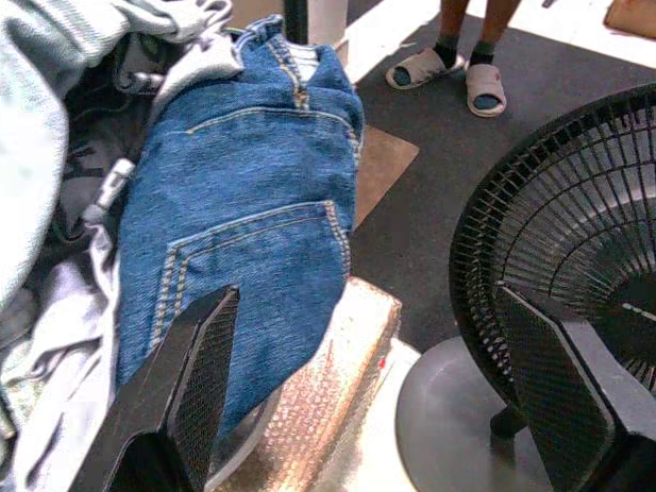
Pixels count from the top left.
Prompt: the depth at the point at 220,16? Tell me briefly.
Response: From the viewpoint of this photo, the point at 220,16 is 24.3 cm away.

Prompt: Depth to the point at 84,51, please. Tell me briefly.
Response: The point at 84,51 sits 17.3 cm from the camera.

Prompt: For this image, determine the depth of the point at 2,326. Tell me briefly.
Response: In camera coordinates, the point at 2,326 has a depth of 16.1 cm.

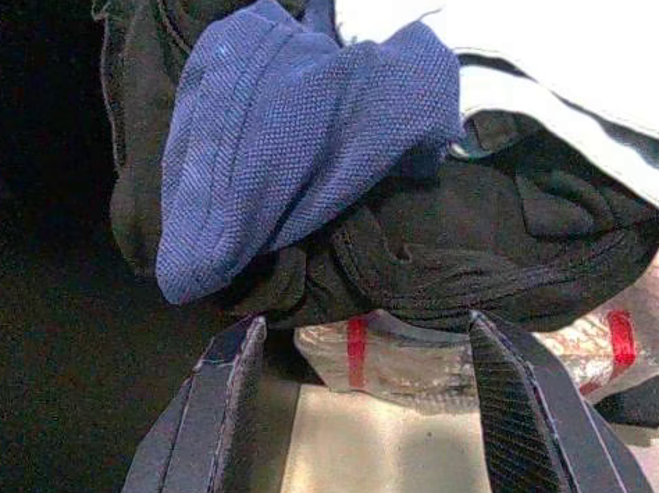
Prompt: the depth at the point at 203,107? Tell me briefly.
Response: From the viewpoint of this photo, the point at 203,107 is 14.5 cm away.

Prompt: Depth to the point at 583,288, please. Tell me briefly.
Response: The point at 583,288 sits 17.0 cm from the camera.

Prompt: For this image, determine the depth of the point at 167,153. Tell me briefly.
Response: In camera coordinates, the point at 167,153 has a depth of 15.9 cm.

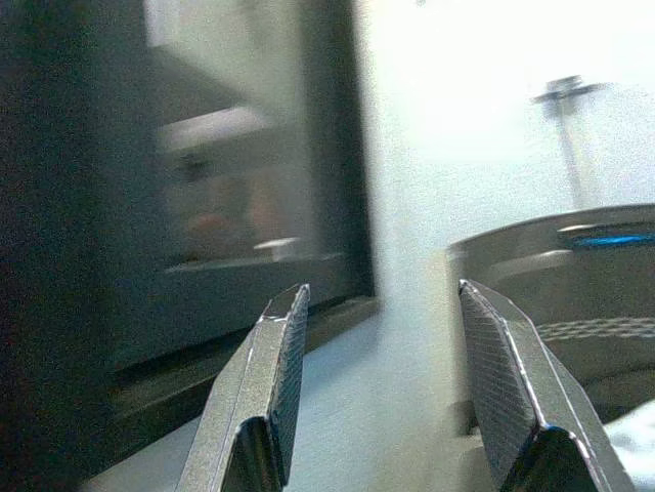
Prompt: the depth at the point at 226,382? Tell me briefly.
Response: From the viewpoint of this photo, the point at 226,382 is 7.5 cm away.

Prompt: Depth to the point at 533,390, please. Tell me briefly.
Response: The point at 533,390 sits 7.0 cm from the camera.

Prompt: For this image, determine the depth of the point at 542,478. Tell me briefly.
Response: In camera coordinates, the point at 542,478 has a depth of 7.0 cm.

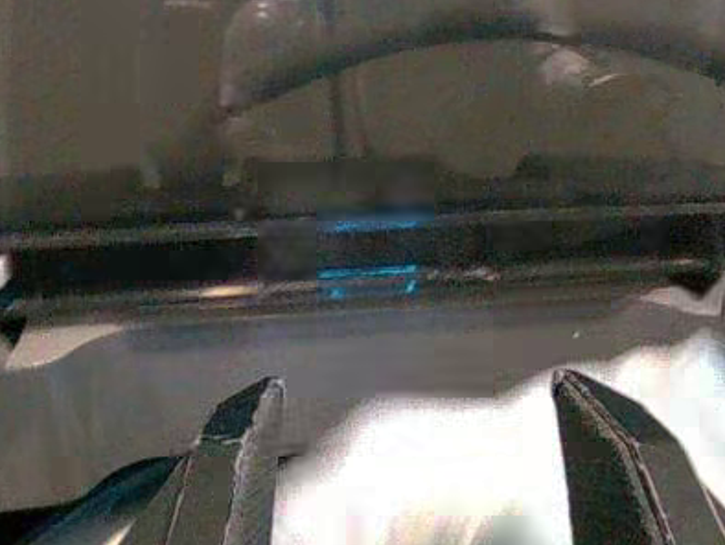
Prompt: the depth at the point at 333,175? Tell me briefly.
Response: From the viewpoint of this photo, the point at 333,175 is 32.1 cm away.

Prompt: Depth to the point at 190,310, please. Tell me briefly.
Response: The point at 190,310 sits 29.7 cm from the camera.

Prompt: For this image, determine the depth of the point at 313,273. Tell me briefly.
Response: In camera coordinates, the point at 313,273 has a depth of 31.4 cm.

